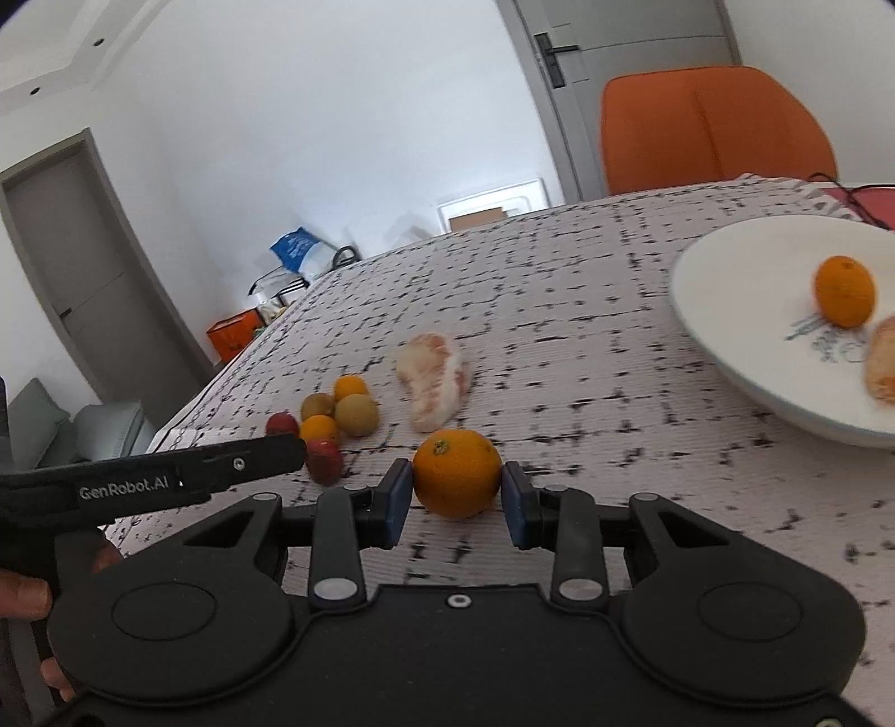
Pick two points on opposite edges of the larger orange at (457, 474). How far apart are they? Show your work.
True size ~ 3.2 cm
Endpoints: (457, 429), (457, 518)
Apparent size = 518 - 429 = 89 px
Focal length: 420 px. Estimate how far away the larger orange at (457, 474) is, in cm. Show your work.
Depth = focal length * true size / apparent size = 420 * 3.2 / 89 = 15.1 cm
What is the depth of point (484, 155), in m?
1.56
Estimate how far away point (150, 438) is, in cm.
129.2
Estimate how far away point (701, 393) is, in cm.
18.1
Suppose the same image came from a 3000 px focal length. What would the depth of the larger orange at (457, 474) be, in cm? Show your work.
Depth = focal length * true size / apparent size = 3000 * 3.2 / 89 = 107.9 cm
